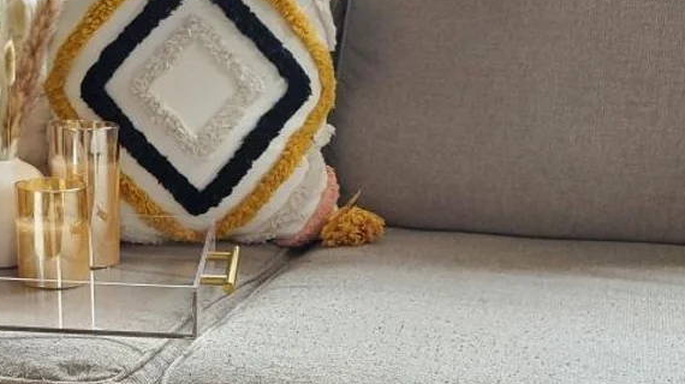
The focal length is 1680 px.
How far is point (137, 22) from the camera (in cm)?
171.3
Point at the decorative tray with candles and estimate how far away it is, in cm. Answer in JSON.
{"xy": [53, 300], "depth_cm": 161.4}
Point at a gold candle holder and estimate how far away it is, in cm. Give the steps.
Position in the image: (96, 174)
Endpoints: (75, 120), (115, 264)
Size in pixels = sqrt((115 - 75)**2 + (264 - 120)**2) = 149 px
Physical size ~ 14.9 cm
Distance from the camera = focal length * physical size / size in pixels = 1680 * 14.9 / 149 = 168.0 cm
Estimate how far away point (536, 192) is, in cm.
182.8
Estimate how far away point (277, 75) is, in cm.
173.6
